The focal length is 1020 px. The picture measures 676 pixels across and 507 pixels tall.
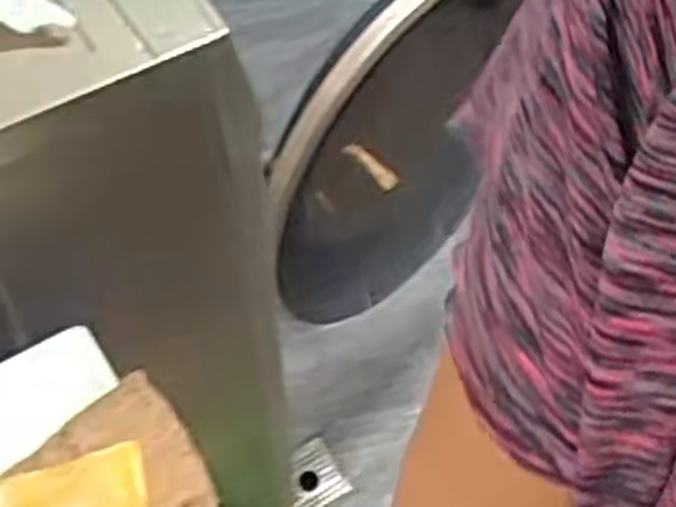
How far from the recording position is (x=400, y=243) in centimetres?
128.5

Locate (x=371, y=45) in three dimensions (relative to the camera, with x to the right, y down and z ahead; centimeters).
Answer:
(2.9, -17.8, 85.2)

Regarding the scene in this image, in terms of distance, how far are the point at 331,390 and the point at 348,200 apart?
419 mm

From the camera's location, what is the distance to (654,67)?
0.22 metres

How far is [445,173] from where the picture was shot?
1.26 m

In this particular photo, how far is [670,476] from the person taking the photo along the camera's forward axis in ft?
0.90

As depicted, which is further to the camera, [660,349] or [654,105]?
[660,349]

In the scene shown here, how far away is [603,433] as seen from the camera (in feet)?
0.90

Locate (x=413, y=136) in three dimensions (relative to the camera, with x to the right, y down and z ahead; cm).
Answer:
(9.1, -13.9, 119.6)

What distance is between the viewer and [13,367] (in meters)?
0.65

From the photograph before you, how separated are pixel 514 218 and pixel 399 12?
0.62 metres

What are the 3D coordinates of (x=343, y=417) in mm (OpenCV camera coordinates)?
(10, 232, 1498)

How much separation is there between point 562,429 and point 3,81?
1.494 ft

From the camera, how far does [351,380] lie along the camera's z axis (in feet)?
5.03

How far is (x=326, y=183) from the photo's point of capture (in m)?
1.16

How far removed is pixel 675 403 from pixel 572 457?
36 mm

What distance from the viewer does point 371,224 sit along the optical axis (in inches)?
48.82

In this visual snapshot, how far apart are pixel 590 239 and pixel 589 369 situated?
0.04 meters

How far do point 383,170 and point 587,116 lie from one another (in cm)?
95.8
